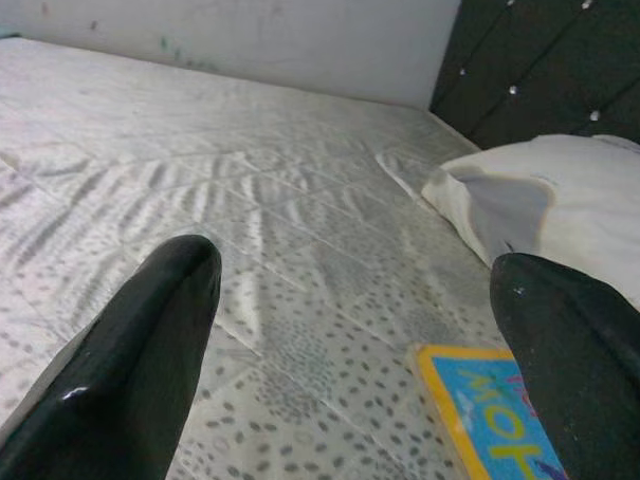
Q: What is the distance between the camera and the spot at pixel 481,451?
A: Approx. 31.1 centimetres
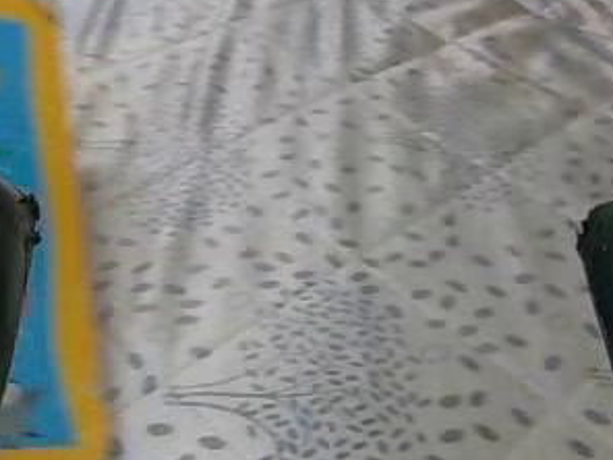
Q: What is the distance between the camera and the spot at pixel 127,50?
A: Approx. 47.2 centimetres
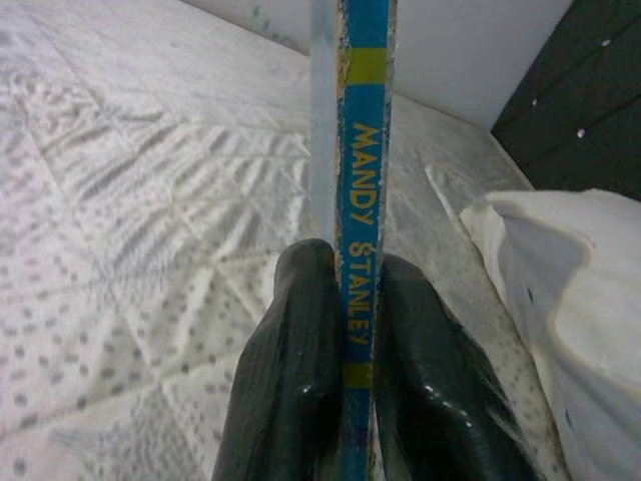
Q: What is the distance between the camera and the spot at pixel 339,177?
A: Approx. 7.3 centimetres
